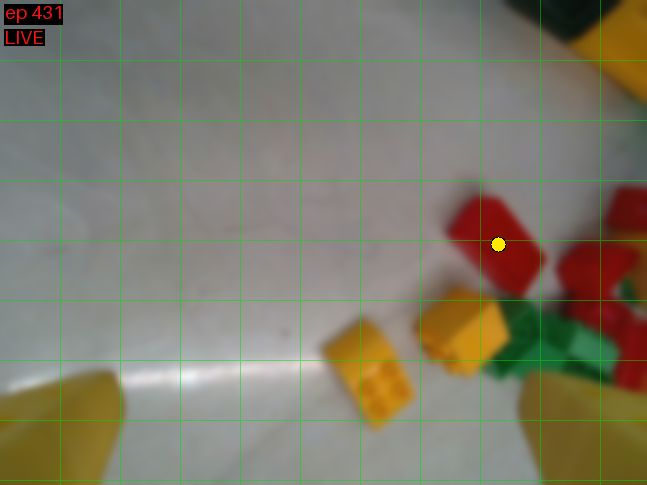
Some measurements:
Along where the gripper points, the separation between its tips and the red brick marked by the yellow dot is 144 mm.
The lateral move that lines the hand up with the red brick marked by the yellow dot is 107 mm right.
